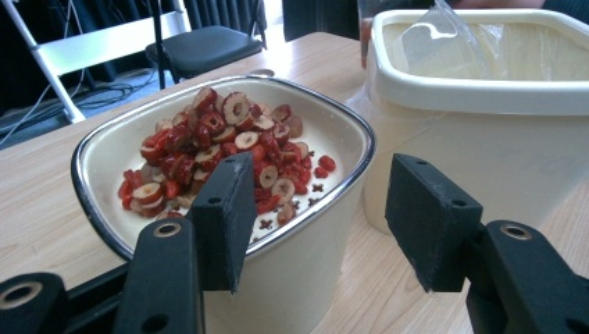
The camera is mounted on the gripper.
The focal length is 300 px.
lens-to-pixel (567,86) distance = 6 inches
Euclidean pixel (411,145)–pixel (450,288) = 5 inches
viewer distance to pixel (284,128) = 7 inches
